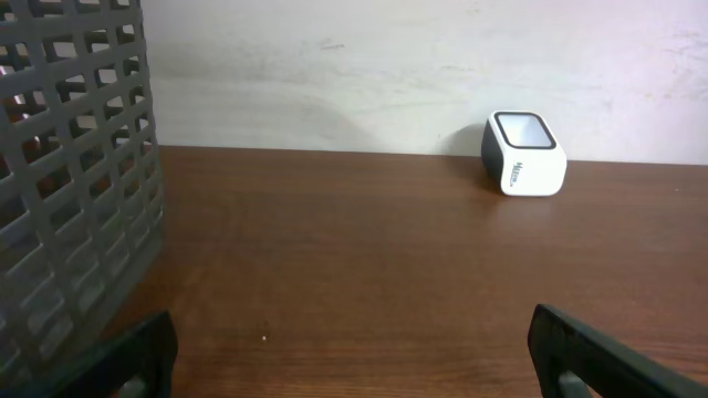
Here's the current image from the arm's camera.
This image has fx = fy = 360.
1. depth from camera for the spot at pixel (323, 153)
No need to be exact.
The depth is 61 cm.
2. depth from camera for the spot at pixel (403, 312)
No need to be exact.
The depth is 32 cm.
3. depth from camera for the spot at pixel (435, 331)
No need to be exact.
The depth is 30 cm.
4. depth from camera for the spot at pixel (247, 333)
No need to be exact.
The depth is 29 cm.
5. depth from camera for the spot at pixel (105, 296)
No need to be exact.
The depth is 28 cm.
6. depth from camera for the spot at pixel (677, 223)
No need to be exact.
The depth is 46 cm.
